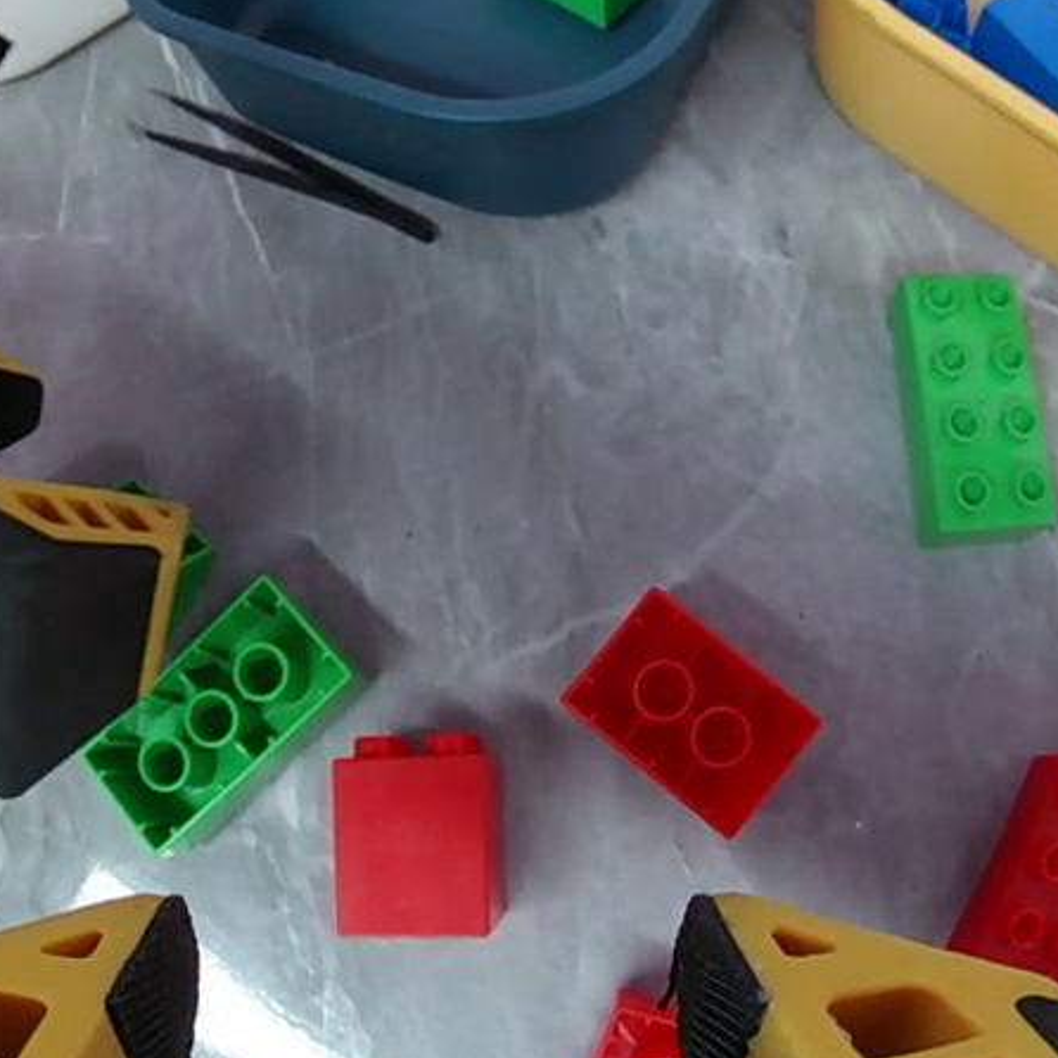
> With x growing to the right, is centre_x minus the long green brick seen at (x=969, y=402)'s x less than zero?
yes
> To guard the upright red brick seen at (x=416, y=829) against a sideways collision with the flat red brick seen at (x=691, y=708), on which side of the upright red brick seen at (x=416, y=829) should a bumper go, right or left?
right
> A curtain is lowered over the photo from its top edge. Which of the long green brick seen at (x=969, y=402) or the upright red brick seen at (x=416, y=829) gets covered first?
the long green brick
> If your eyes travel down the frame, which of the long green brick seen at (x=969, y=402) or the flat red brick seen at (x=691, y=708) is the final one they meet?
the flat red brick
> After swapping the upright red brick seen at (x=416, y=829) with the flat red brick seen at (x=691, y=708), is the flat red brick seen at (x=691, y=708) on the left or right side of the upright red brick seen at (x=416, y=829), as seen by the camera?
left
